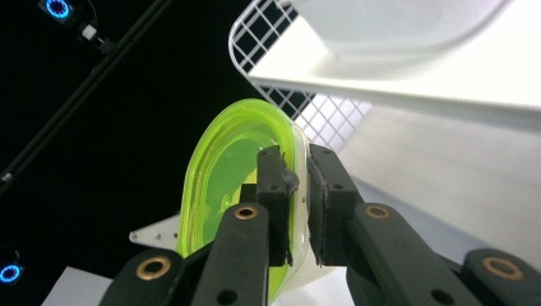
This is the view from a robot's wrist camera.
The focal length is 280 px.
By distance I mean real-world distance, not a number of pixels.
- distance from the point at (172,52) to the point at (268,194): 1.09 meters
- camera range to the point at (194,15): 1.03 meters
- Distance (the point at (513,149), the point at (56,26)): 1.16 meters
